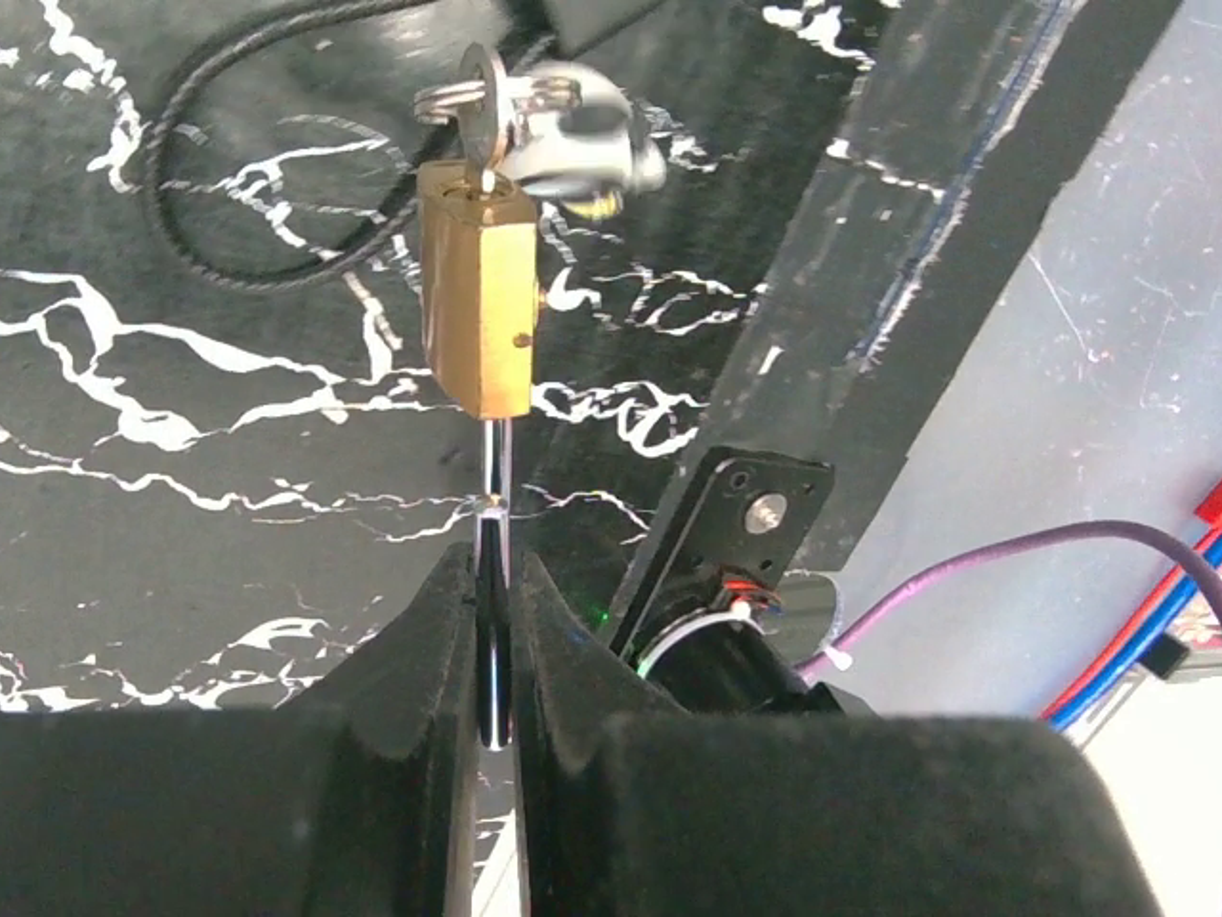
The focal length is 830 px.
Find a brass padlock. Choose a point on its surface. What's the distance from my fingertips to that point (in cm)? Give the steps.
Where the fingertips would meet: at (493, 565), depth ≈ 14.9 cm
Brass padlock: at (478, 228), depth ≈ 9.4 cm
Ahead = object depth − fingertip depth = 9.4 − 14.9 = -5.5 cm
Right of the fingertips ≈ -0.1 cm
Down from the fingertips ≈ -4.5 cm
Total distance = √(ahead² + right² + down²) = √((-5.5)² + (-0.1)² + (-4.5)²) = 7.1 cm
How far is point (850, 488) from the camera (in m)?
0.366
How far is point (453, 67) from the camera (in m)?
0.207
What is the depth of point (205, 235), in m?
0.206
